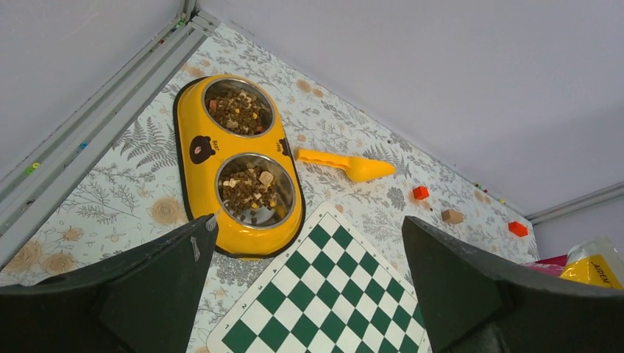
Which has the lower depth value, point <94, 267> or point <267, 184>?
That's point <94, 267>.

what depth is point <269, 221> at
Somewhere near 53.2 centimeters.

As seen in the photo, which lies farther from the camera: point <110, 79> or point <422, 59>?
Point <422, 59> is deeper.

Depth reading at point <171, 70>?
About 61.2 centimeters from the camera.

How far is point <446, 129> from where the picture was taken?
Approximately 85.8 centimeters.

